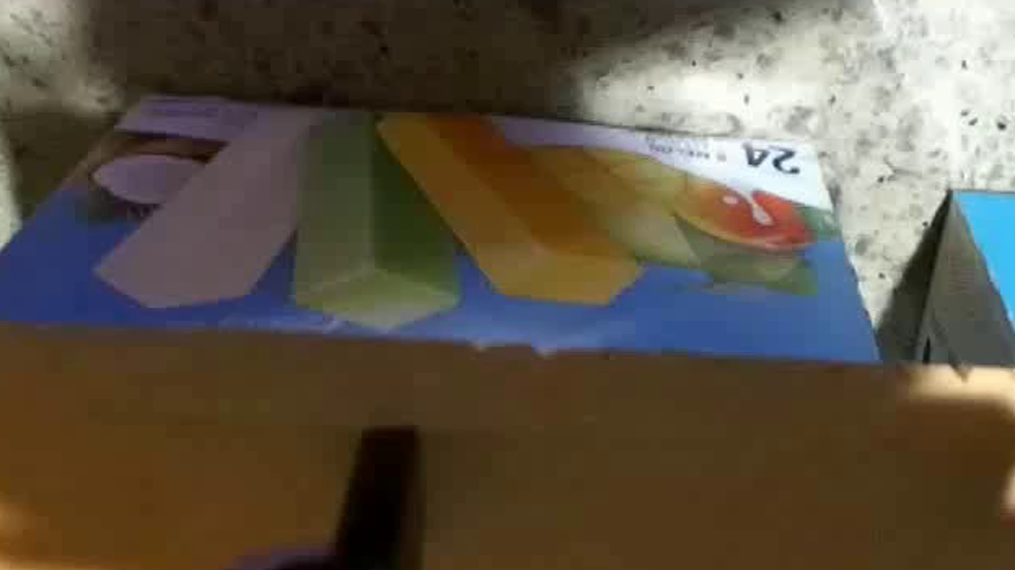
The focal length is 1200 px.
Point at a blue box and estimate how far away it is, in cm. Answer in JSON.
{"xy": [168, 241], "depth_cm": 29.0}
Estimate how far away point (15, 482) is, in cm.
16.8
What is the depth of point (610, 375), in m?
0.151
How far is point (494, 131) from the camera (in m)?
0.348
